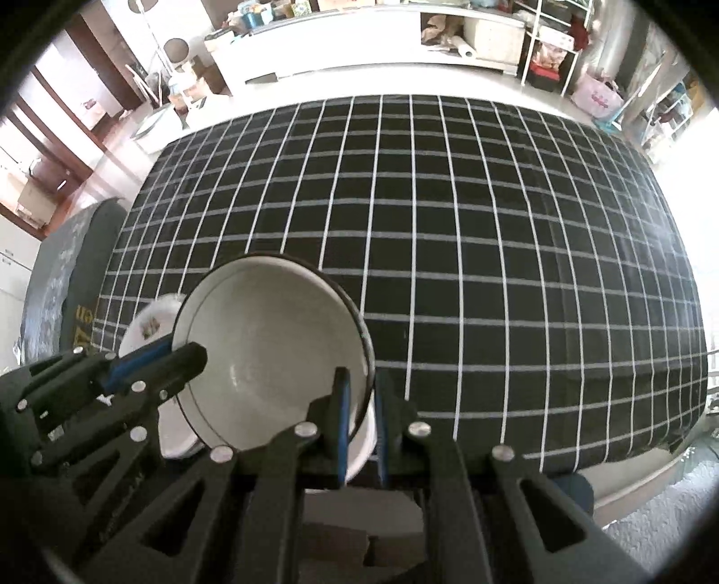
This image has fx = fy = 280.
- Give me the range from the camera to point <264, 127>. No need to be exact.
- It's about 40 centimetres away.
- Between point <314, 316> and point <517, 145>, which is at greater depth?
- Point <517, 145> is more distant.
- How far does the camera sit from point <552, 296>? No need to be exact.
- Its depth is about 25 centimetres.
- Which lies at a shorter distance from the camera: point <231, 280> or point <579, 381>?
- Point <231, 280> is closer.
